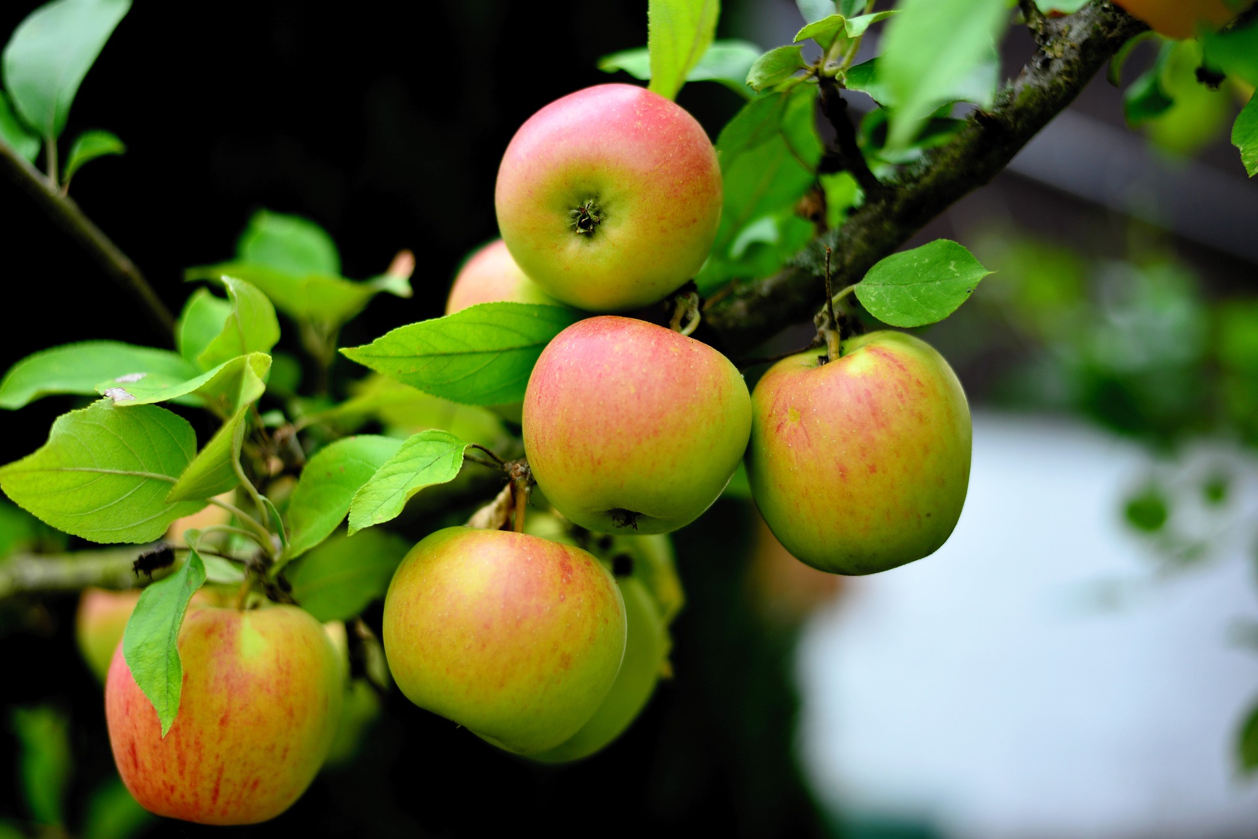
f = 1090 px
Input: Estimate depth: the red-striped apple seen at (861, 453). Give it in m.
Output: The camera is 0.31 m from the red-striped apple seen at (861, 453).
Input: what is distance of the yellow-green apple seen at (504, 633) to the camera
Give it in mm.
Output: That's 304 mm.
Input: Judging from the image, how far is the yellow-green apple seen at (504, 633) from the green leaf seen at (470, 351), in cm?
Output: I'd say 8 cm.
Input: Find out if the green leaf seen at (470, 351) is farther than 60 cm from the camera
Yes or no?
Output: No.
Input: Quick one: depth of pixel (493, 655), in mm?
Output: About 304 mm.
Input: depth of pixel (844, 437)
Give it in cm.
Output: Roughly 31 cm from the viewpoint.
